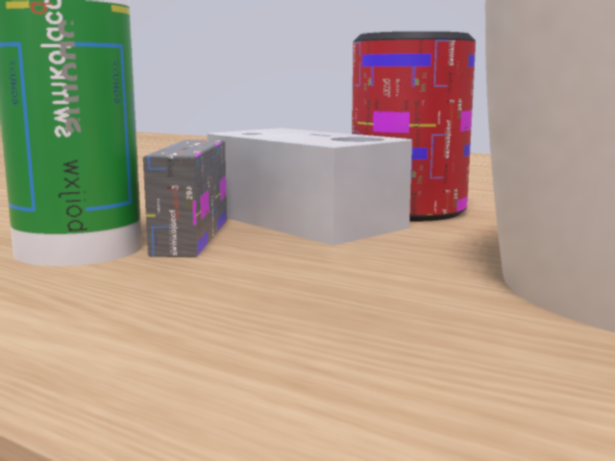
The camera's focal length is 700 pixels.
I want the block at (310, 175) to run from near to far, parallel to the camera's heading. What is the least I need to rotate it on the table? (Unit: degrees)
About 42 deg.
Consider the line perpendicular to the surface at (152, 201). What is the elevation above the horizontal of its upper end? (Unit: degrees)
About 0 deg.
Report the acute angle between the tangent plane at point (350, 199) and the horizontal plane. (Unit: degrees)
About 90 deg.
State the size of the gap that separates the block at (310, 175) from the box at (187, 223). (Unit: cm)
About 0.6 centimetres.
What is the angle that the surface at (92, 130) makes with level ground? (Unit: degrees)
About 90 deg.
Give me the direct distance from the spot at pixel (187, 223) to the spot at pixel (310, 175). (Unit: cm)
About 7.2 centimetres.
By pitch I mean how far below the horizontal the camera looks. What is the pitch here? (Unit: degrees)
About 13 deg.
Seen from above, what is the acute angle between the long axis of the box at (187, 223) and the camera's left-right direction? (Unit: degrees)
About 87 deg.
